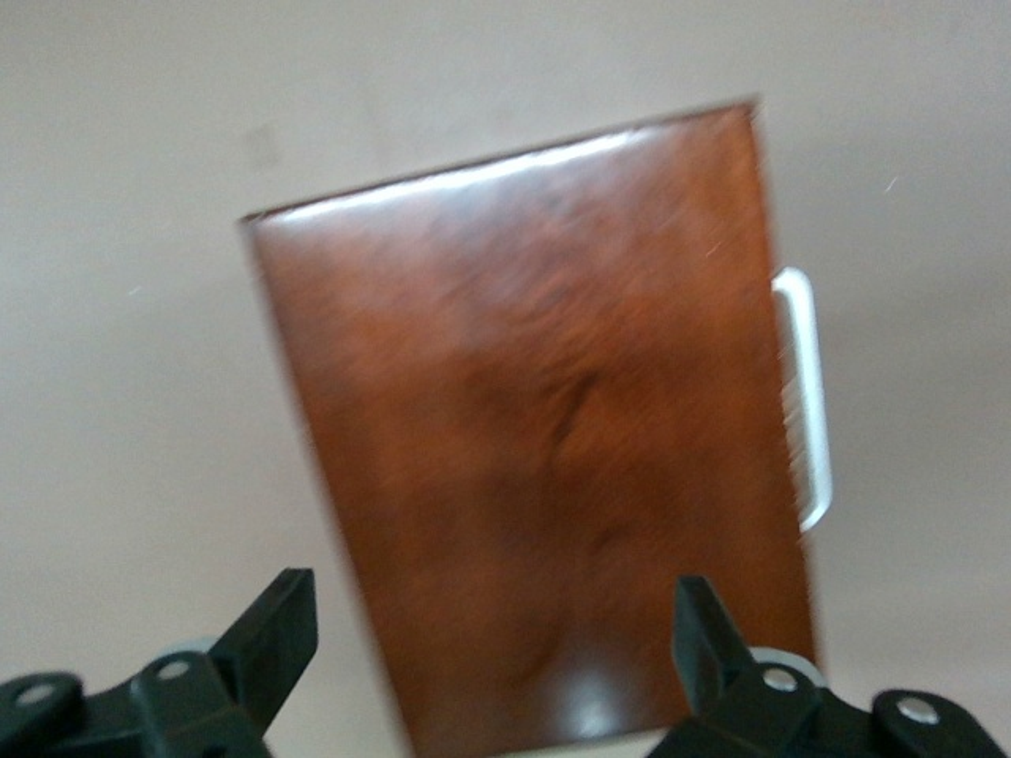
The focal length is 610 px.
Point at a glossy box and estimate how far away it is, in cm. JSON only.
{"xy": [537, 411], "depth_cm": 32.2}
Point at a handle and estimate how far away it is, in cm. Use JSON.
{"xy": [808, 395], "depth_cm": 52.9}
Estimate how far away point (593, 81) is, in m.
0.477
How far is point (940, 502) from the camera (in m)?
0.549
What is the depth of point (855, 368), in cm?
52.2
